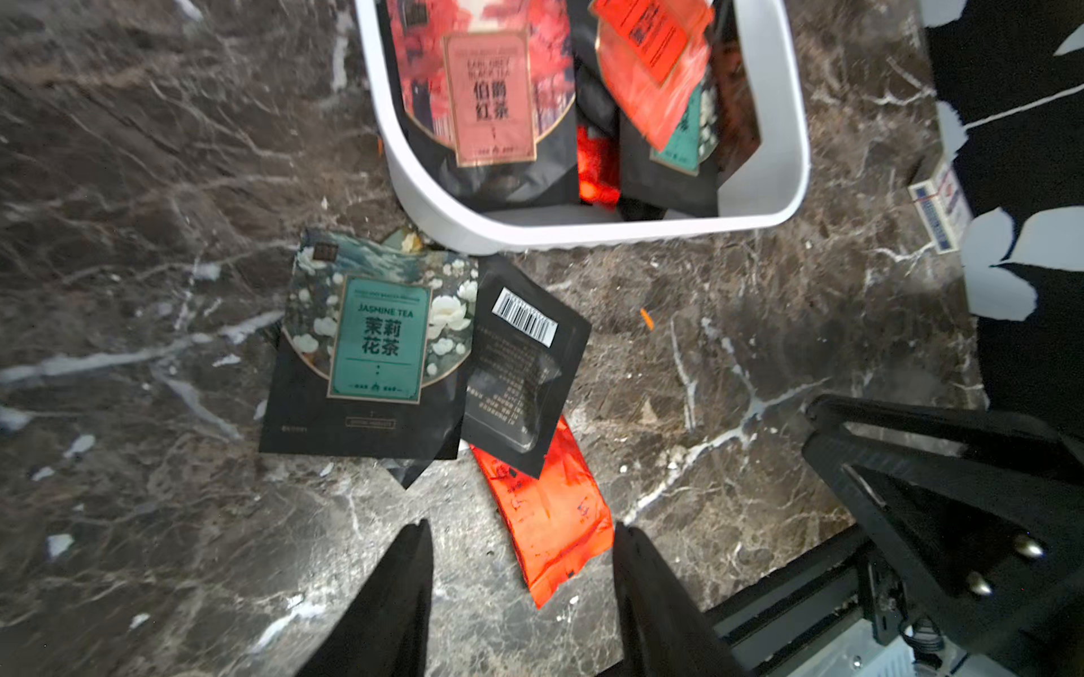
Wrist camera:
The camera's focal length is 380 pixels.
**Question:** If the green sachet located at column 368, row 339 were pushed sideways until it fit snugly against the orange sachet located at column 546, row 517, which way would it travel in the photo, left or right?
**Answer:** right

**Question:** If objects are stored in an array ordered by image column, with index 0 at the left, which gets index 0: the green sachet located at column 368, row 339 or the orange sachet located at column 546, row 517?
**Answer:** the green sachet

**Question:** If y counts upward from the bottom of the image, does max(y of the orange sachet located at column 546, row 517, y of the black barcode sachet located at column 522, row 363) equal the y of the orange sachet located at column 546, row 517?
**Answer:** no

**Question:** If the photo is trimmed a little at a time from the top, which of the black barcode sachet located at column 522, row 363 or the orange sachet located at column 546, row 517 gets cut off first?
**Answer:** the black barcode sachet

